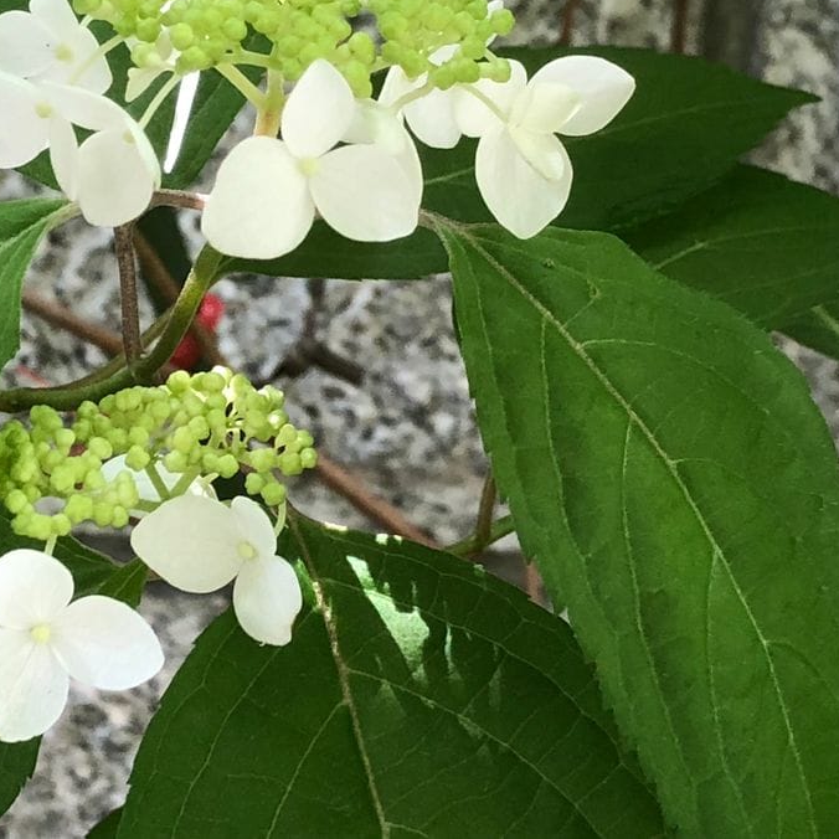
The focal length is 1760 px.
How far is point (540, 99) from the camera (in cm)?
20.8
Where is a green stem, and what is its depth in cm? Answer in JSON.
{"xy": [123, 369], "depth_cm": 24.7}
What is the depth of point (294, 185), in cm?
19.3
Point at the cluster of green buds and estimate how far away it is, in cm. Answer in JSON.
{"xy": [292, 5], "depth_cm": 19.7}
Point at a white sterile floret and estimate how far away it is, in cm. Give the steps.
Pixel: (309, 178)
Opposite edges: (201, 215), (416, 154)
Size in pixels = √((416 - 201)² + (215 - 154)²) = 223 px
True size ≈ 2.4 cm
Depth = focal length × true size / size in pixels = 1760 × 2.4 / 223 = 18.9 cm
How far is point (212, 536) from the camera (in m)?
0.213
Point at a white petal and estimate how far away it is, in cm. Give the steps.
Pixel: (257, 201)
Opposite edges: (245, 256), (274, 139)
Size in pixels = √((274 - 245)² + (256 - 139)²) = 121 px
True size ≈ 1.3 cm
Depth = focal length × true size / size in pixels = 1760 × 1.3 / 121 = 18.9 cm
